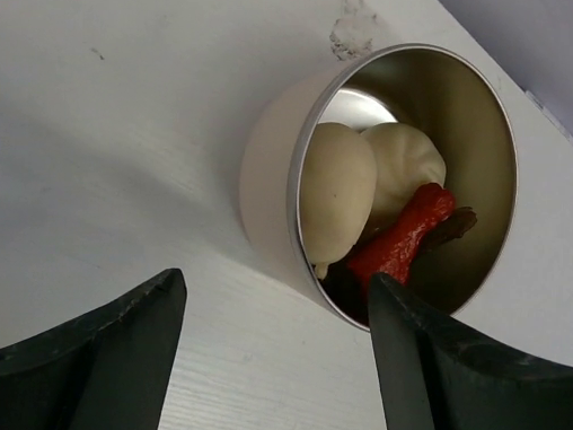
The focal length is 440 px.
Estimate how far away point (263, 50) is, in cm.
20.3
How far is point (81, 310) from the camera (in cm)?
18.5
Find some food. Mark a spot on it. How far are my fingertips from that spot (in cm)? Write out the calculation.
Where the fingertips would meet: pixel (274, 281), depth: about 14.9 cm
Food: pixel (340, 164), depth: about 16.6 cm
Forward = object depth - fingertip depth = 16.6 - 14.9 = 1.7 cm
Right of the fingertips: about 2.4 cm
Down from the fingertips: about -4.2 cm
Total distance = sqrt(forward^2 + right^2 + down^2) = sqrt(1.7^2 + 2.4^2 + (-4.2)^2) = 5.1 cm
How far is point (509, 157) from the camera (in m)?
0.195
